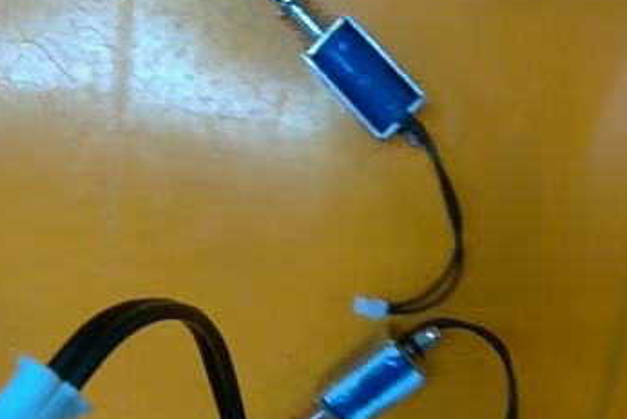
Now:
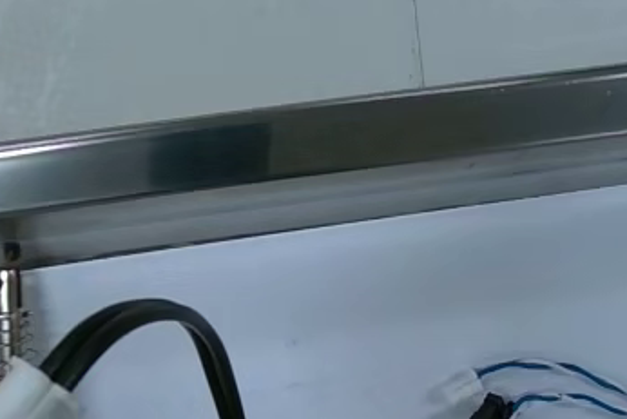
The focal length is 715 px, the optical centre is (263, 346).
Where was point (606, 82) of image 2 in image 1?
out of view
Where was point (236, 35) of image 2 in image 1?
out of view
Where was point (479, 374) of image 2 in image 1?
out of view
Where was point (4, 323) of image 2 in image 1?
out of view
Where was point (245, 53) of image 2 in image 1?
out of view
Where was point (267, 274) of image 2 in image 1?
out of view
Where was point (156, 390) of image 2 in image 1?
out of view
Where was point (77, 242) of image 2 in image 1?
out of view
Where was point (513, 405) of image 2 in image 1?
out of view
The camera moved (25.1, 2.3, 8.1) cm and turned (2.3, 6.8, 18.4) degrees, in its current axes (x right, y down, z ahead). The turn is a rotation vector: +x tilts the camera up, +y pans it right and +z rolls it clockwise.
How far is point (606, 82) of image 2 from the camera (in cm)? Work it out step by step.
In image 1: out of view, so can't triangulate
Depth ≈ 12.4 cm
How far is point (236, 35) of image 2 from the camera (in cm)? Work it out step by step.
In image 1: out of view, so can't triangulate
Depth ≈ 14.5 cm
